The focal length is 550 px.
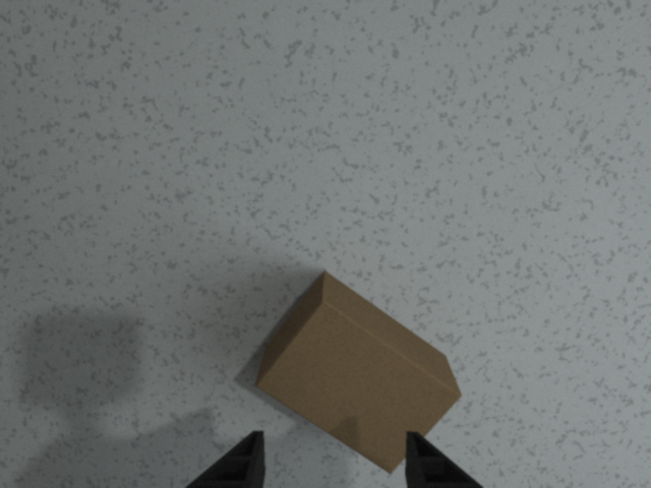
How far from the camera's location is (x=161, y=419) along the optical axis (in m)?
0.27

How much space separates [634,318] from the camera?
246mm

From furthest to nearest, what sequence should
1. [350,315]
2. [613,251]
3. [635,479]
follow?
[635,479]
[613,251]
[350,315]

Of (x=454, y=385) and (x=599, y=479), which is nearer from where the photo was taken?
(x=454, y=385)

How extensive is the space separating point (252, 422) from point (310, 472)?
0.04 metres

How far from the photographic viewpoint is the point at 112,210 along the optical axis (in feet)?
0.78

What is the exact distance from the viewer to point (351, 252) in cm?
24.1

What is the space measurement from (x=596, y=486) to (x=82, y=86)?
297 mm

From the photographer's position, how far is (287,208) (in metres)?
0.24

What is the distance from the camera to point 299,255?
0.24 metres

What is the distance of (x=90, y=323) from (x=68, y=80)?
0.11m

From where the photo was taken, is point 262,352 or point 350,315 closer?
point 350,315

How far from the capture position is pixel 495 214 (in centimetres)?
23.5

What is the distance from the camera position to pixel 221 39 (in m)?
0.22

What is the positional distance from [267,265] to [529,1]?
15.0 cm

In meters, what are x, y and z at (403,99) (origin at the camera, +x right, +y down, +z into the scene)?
(0.031, -0.058, 0.223)

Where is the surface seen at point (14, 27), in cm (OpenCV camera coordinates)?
(-12.3, -8.6, 22.0)

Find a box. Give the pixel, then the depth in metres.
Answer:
(357,373), 0.216 metres
